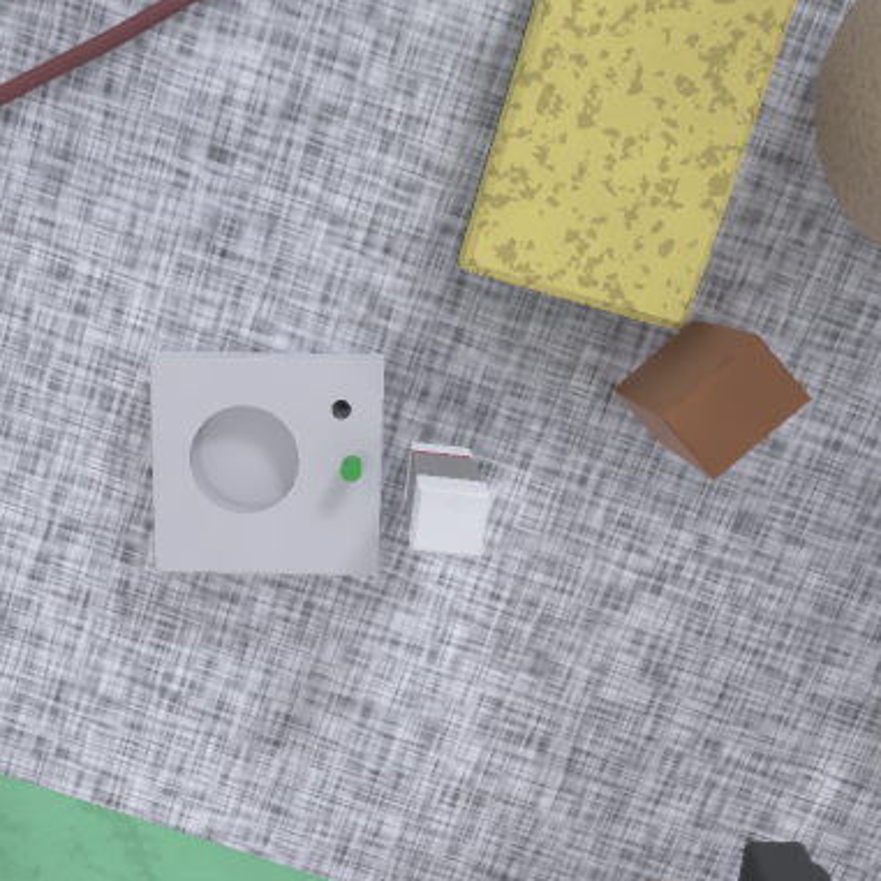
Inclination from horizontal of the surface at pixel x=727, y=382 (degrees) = 1
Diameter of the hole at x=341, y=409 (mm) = 5
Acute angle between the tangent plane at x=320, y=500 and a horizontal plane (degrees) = 0
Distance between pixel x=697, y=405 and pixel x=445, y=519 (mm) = 65
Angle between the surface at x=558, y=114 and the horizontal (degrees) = 0
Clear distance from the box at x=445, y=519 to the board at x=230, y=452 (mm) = 7
